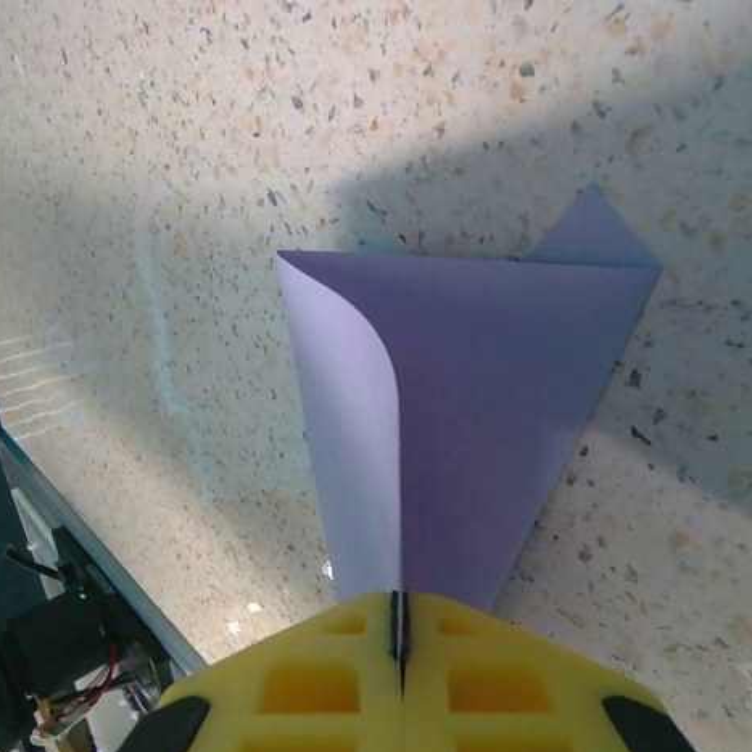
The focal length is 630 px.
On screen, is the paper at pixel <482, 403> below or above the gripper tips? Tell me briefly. In the frame, the paper at pixel <482, 403> is above the gripper tips.
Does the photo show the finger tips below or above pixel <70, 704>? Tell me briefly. In the photo, the finger tips are above pixel <70, 704>.
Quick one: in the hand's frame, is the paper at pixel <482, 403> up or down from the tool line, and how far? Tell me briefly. 2.4 cm up in the tool frame.
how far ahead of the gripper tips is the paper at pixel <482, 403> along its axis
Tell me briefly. Roughly 2.6 cm.
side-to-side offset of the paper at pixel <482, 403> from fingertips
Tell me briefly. About 1.3 cm right.
